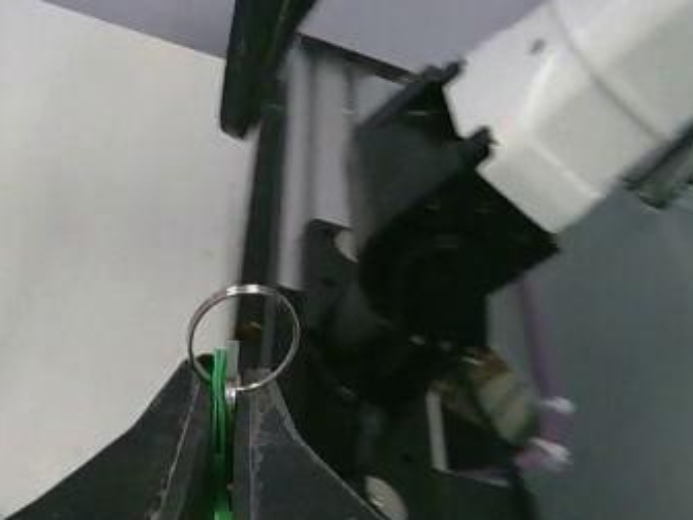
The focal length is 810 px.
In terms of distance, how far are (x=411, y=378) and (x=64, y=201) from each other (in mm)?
199

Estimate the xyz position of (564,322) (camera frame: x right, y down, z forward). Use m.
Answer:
(0.132, 0.039, 0.512)

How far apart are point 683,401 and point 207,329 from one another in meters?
0.297

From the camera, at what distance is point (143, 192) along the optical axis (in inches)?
17.35

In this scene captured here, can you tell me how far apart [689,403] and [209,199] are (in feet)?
1.024

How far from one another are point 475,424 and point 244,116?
11.83 inches

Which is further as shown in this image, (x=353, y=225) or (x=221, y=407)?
(x=353, y=225)

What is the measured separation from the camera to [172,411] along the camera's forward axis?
0.371 feet

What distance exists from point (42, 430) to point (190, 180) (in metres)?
0.188

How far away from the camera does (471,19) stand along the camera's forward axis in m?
0.610

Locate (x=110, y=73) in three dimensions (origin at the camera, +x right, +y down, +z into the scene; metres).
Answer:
(-0.150, -0.118, 0.504)

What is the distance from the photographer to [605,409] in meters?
0.471

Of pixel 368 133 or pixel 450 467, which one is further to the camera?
pixel 450 467

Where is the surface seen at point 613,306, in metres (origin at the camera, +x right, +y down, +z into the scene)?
(0.171, 0.031, 0.546)

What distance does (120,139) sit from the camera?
46.3 cm

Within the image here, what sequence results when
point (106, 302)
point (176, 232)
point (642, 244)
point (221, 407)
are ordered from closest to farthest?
point (221, 407) → point (106, 302) → point (176, 232) → point (642, 244)

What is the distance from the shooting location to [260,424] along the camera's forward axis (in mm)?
109

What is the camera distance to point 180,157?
473 millimetres

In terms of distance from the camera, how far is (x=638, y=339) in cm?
53.2

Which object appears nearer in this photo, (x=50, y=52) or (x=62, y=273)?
(x=62, y=273)

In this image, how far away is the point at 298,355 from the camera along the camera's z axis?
1.288 feet

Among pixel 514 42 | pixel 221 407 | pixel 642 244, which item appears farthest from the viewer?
pixel 642 244
